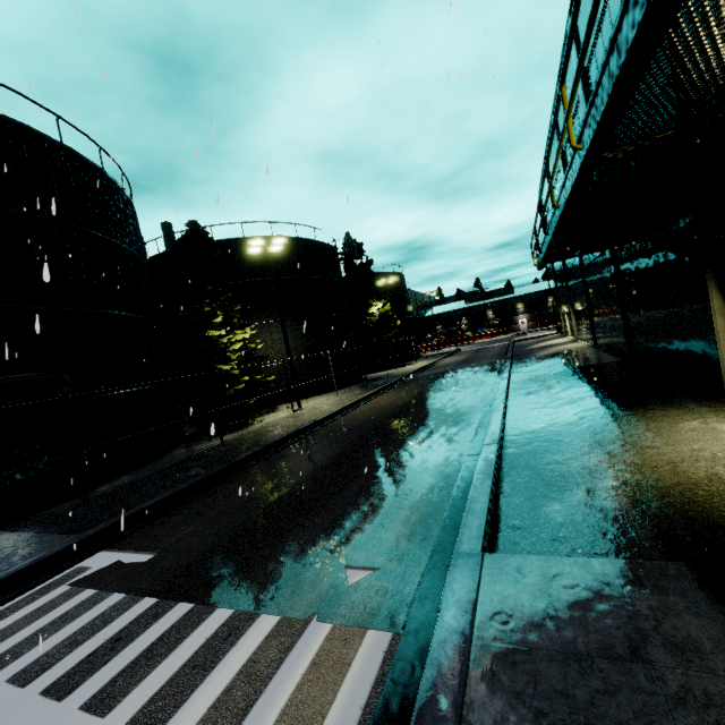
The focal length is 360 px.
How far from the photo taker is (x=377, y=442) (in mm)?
11125

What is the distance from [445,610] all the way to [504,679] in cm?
80

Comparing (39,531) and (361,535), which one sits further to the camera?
(39,531)

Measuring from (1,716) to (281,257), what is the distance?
2601 cm

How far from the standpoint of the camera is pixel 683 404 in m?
8.55

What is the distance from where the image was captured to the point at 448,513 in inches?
225

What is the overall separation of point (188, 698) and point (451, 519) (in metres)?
3.75

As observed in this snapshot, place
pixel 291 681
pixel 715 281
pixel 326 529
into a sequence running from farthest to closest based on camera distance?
pixel 715 281 > pixel 326 529 > pixel 291 681

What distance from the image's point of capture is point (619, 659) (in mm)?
2668

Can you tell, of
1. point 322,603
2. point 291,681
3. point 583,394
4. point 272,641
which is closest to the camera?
point 291,681

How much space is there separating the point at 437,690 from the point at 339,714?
91 cm

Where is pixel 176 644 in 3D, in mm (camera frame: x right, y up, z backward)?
(-2123, -3206, -4129)

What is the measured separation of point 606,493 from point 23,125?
19052 millimetres

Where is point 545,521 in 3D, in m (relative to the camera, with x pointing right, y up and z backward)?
(2.75, -2.40, -5.46)

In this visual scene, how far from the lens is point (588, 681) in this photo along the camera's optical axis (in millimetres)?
2559

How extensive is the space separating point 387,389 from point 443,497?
16.9 m

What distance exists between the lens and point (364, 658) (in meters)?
3.43

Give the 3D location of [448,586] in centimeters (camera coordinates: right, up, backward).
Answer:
(89, -232, -377)

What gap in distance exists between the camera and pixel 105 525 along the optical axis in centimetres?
769

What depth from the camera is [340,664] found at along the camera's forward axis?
3.42 m

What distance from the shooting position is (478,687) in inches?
105

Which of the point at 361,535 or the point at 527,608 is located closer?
the point at 527,608

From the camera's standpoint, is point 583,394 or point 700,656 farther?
point 583,394
